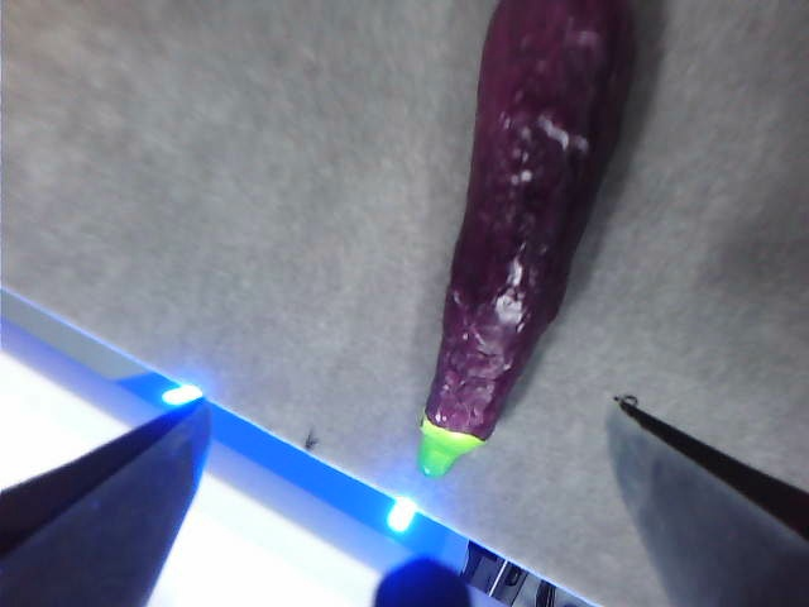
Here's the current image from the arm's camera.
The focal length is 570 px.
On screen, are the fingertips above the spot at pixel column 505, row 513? Yes.
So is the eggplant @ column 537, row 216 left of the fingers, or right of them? The eggplant @ column 537, row 216? right.
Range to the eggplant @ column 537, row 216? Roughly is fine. 6in from the camera.
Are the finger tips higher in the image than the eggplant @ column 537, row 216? No.
